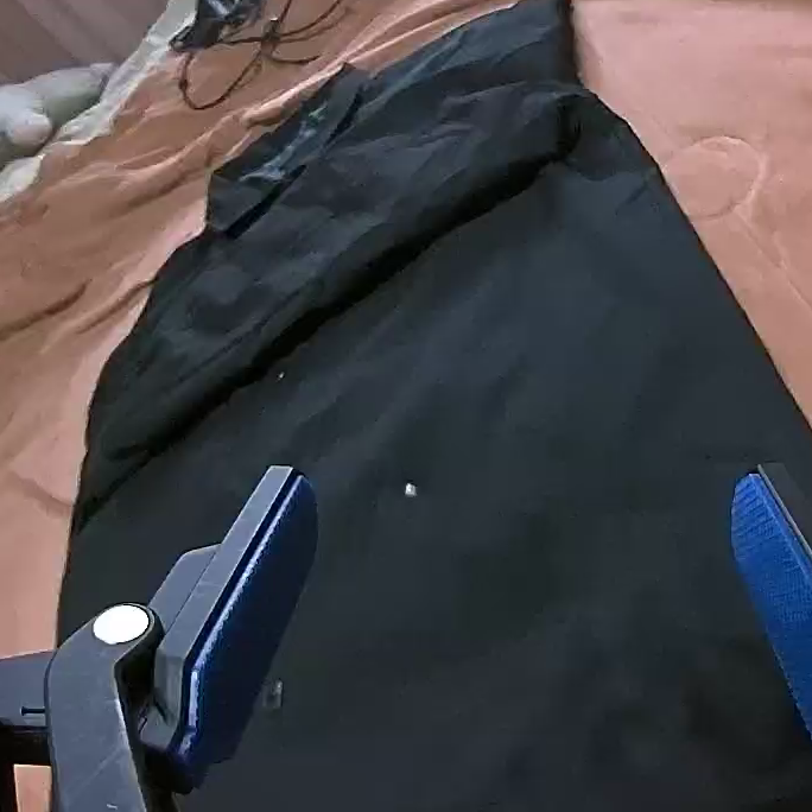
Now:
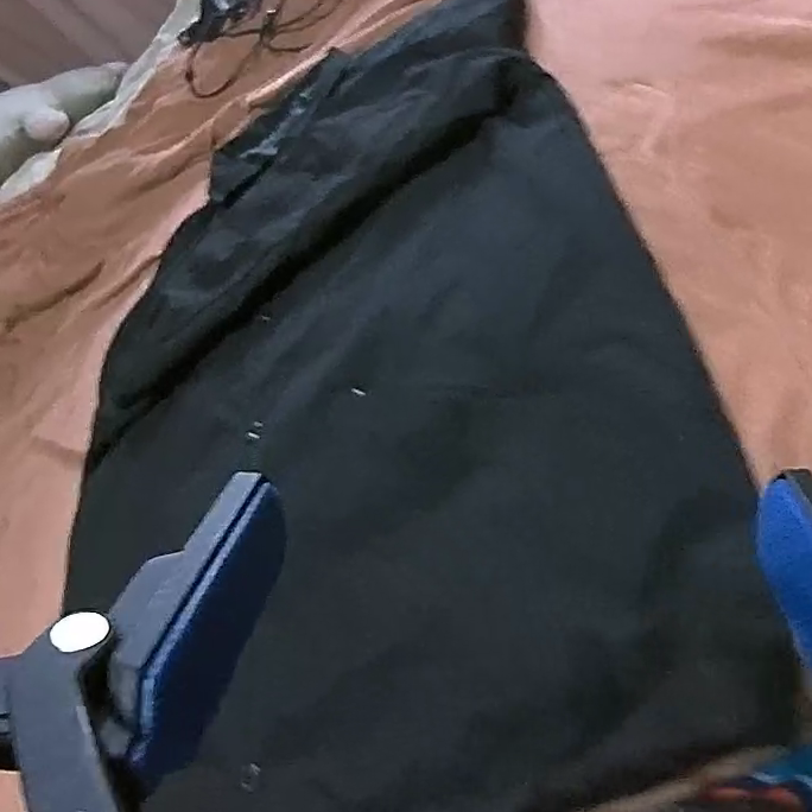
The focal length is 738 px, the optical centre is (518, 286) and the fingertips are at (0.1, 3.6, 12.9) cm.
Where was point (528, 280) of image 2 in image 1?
[617, 369]
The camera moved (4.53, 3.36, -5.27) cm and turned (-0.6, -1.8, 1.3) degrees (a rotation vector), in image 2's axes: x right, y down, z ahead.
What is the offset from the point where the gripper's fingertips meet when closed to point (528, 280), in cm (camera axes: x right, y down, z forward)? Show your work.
In image 1: (617, 369)
Lens distortion: small
Corrected for the turn = (617, 369) rotated by (0.6, 1.8, -1.3) degrees = (642, 359)
Shift in x = 642 - 528 = 114 px
Pixels from centre = 642 - 518 = 124 px
Depth = (focal length · move right - pixels from centre · move ahead) / shift = (738 · 4.53 - 124 · (-5.27)) / 114 = (3343.14 - (-653.48)) / 114 = 3996.62 / 114 = 35.1 cm
Right of the camera = (x - centre x) · depth / focal length = (528 - 518) · 35.1 / 738 = 0.5 cm
Down from the camera = (y - centre y) · depth / focal length = (280 - 286) · 35.1 / 738 = -0.3 cm
Offset = (right, down, depth) - fingertips = (0.5, -0.3, 35.1) - (0.1, 3.6, 12.9) = (0.4, -3.9, 22.2) cm
Between the fingers? no
